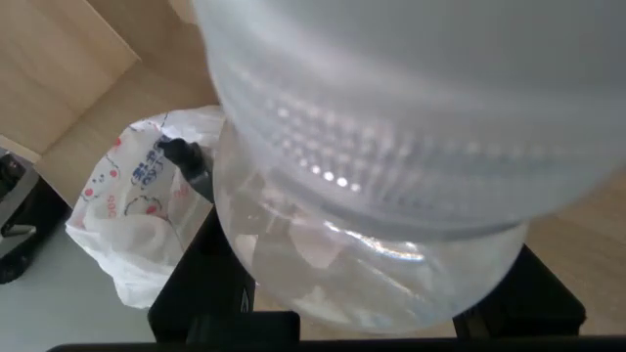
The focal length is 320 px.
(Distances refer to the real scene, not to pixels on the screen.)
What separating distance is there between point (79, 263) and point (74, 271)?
0.036 metres

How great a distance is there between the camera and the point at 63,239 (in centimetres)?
151.1

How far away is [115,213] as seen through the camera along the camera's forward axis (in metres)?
0.520

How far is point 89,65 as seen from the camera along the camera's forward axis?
69.9 centimetres

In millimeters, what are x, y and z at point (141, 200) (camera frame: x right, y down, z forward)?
(-288, 42, 540)

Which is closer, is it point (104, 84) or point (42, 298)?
point (104, 84)

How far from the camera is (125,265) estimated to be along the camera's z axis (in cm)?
39.9

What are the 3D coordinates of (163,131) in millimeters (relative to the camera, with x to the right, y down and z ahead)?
(-233, -70, 502)

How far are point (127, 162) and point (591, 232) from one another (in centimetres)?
65.6

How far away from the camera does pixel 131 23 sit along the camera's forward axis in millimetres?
713

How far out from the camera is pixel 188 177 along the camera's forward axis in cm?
41.8

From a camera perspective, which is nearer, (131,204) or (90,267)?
(131,204)

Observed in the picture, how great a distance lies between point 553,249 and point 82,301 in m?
1.629

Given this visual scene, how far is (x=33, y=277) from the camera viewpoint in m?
1.450

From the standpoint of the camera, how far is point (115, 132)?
0.667 metres

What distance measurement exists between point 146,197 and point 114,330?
1020 millimetres

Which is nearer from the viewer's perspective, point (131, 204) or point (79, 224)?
point (79, 224)
